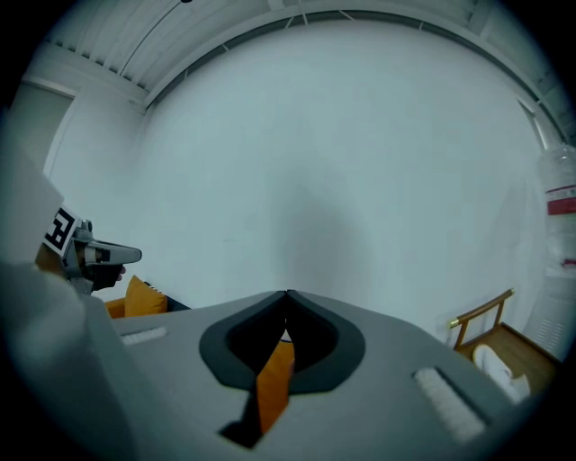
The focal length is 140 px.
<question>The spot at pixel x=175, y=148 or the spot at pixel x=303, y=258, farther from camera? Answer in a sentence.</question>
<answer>The spot at pixel x=175, y=148 lies farther out.</answer>
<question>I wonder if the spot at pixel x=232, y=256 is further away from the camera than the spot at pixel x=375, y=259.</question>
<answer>Yes</answer>
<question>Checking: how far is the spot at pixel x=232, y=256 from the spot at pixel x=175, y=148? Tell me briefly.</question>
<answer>Roughly 82.8 centimeters in a straight line.</answer>
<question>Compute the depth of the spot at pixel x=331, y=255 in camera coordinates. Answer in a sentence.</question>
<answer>I'd estimate 38.0 centimeters.</answer>
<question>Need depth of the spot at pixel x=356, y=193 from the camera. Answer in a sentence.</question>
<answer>I'd say 36.4 centimeters.</answer>
